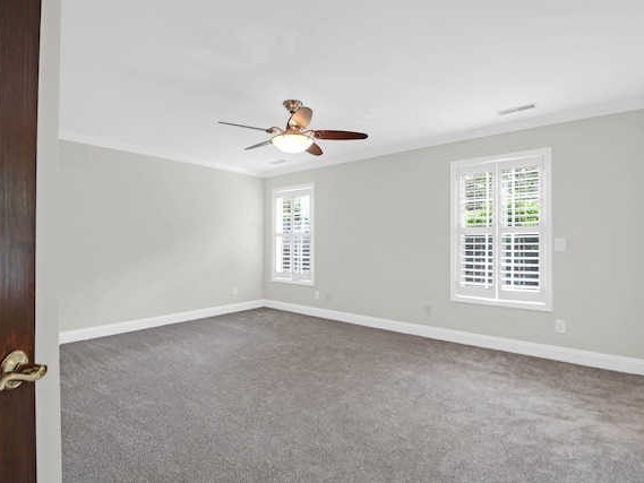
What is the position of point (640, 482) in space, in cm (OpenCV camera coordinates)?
(160, 122, 195)

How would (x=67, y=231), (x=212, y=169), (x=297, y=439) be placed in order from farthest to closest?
(x=212, y=169) → (x=67, y=231) → (x=297, y=439)

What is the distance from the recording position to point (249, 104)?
3549mm

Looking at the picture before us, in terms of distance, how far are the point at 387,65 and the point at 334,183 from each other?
120 inches

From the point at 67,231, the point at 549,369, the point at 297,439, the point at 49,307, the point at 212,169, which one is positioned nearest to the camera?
the point at 49,307

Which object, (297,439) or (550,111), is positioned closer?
(297,439)

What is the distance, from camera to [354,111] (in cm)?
379

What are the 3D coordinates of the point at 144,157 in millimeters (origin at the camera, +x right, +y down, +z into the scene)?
(-2459, -1158, 5110)

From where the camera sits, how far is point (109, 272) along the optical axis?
4761 mm

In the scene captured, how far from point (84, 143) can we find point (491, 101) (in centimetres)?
460

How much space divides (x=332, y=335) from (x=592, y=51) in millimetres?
3761

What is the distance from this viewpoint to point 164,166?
5343 millimetres

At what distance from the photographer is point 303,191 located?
248 inches

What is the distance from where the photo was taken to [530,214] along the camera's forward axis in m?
4.09

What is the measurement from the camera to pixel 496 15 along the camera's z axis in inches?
88.5

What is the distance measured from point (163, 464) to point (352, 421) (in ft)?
3.88

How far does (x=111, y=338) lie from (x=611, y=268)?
5515 millimetres

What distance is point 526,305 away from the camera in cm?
410

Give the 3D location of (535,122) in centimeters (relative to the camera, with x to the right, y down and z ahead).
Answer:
(225, -126, 404)

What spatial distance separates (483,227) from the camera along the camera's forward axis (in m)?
4.40

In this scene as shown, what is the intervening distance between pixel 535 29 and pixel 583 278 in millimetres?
2525

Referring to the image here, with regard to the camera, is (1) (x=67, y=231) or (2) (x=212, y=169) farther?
(2) (x=212, y=169)
